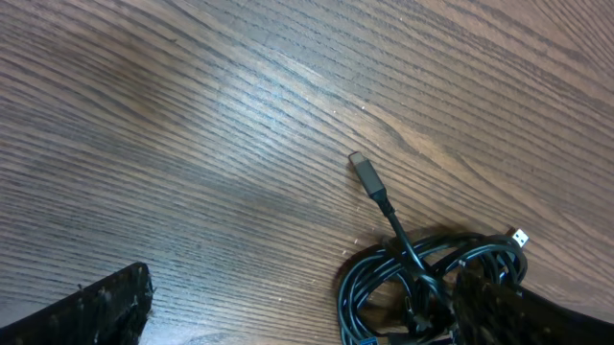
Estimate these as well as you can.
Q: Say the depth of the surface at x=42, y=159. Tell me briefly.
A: Seen from the camera, the surface at x=42, y=159 lies at a depth of 0.141 m.
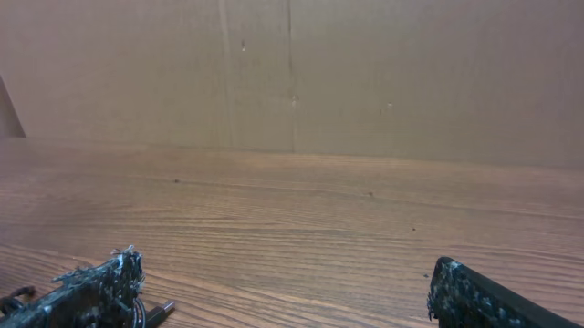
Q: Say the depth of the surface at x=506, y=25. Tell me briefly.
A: Seen from the camera, the surface at x=506, y=25 lies at a depth of 0.469 m.
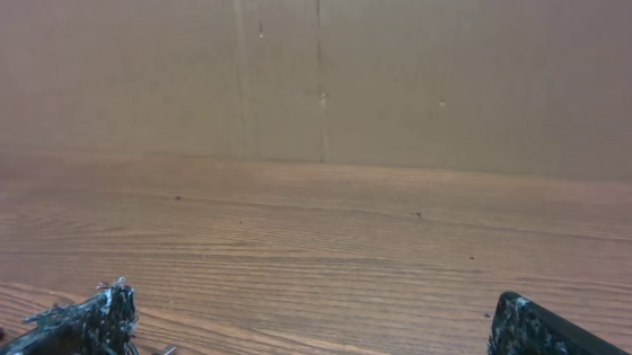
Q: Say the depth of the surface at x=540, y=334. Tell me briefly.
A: Seen from the camera, the surface at x=540, y=334 lies at a depth of 0.077 m.
